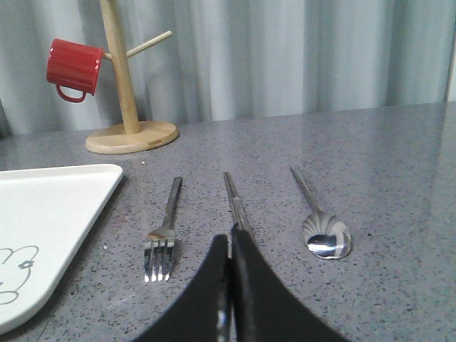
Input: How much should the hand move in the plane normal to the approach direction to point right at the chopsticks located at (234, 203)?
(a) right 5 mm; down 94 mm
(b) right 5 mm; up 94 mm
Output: a
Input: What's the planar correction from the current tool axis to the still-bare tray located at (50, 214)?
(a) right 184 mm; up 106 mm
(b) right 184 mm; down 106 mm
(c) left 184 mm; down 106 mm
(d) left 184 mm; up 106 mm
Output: c
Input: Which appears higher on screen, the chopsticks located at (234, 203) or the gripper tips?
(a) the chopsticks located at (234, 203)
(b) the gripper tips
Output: a
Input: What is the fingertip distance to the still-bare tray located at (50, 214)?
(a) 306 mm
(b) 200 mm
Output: a
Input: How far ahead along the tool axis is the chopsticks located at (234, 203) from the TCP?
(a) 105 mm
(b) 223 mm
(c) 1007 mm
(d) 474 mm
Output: b
